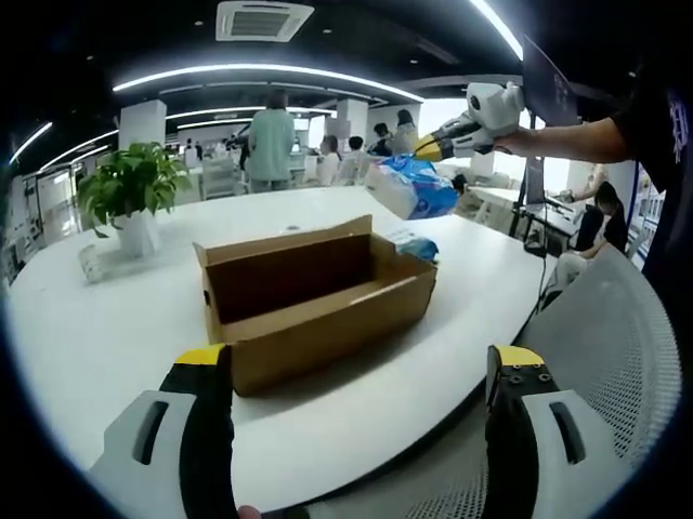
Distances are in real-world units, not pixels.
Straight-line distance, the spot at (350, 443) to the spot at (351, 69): 5561 mm.
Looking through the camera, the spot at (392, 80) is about 4327 mm away.
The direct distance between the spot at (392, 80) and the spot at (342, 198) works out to 5135 mm.
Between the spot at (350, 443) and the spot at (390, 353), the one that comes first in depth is the spot at (350, 443).
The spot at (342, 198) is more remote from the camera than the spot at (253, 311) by 731 mm.
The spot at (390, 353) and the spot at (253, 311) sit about 211 mm from each other.
